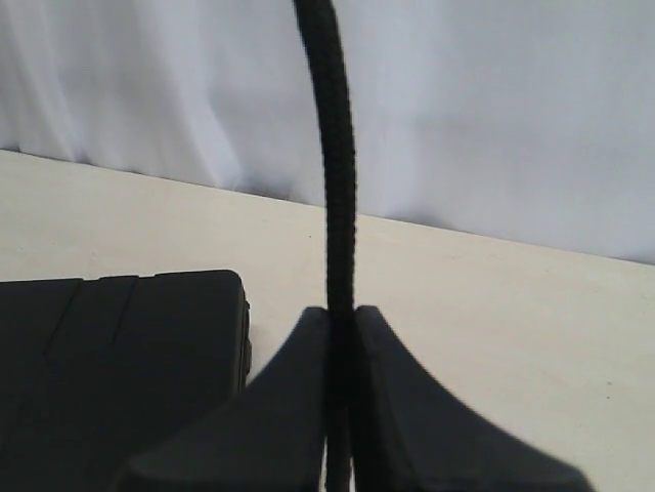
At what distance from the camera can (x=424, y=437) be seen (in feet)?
0.222
